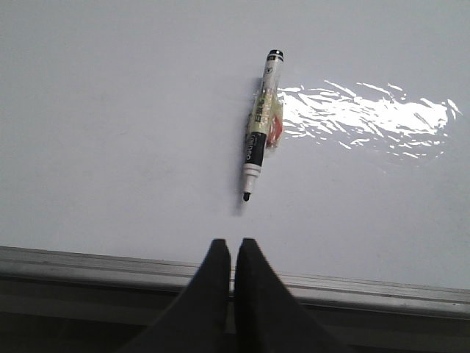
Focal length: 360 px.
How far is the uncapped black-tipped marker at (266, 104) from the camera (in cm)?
31.7
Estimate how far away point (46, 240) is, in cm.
28.3
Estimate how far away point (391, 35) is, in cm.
37.1
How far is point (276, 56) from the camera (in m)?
0.32
